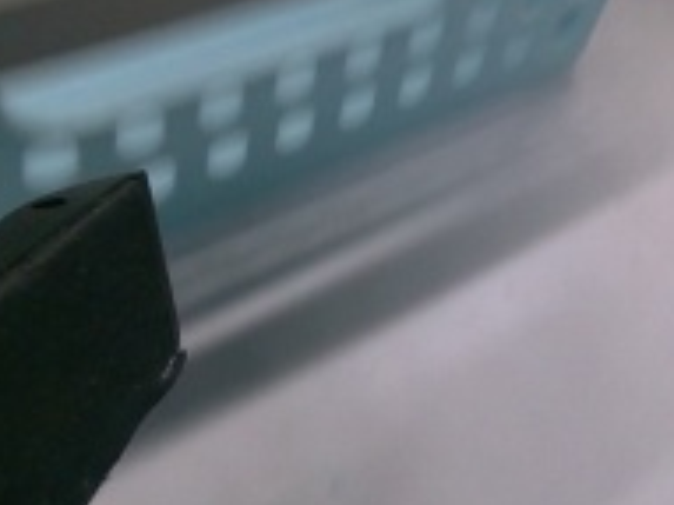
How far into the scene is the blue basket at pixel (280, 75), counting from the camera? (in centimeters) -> 14.6 centimeters.
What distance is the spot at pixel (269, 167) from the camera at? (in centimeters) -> 17.3 centimeters.
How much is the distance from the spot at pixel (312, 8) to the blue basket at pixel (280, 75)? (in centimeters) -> 1.4 centimeters.
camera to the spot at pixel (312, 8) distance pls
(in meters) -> 0.139 meters.
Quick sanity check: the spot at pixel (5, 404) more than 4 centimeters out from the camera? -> Yep.
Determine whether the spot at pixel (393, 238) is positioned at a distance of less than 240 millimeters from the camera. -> Yep.
